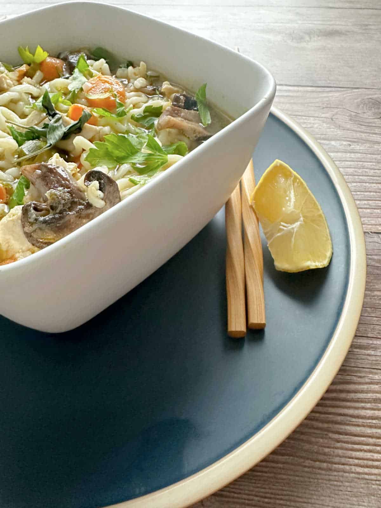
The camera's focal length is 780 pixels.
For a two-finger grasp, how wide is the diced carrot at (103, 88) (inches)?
0.7 inches

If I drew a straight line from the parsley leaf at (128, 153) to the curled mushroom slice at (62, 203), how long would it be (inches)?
1.8 inches

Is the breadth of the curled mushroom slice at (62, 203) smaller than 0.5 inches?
no

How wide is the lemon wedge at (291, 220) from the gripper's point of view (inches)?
1.1 inches

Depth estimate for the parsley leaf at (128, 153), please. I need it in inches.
13.3 inches

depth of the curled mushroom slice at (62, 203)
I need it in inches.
12.2 inches

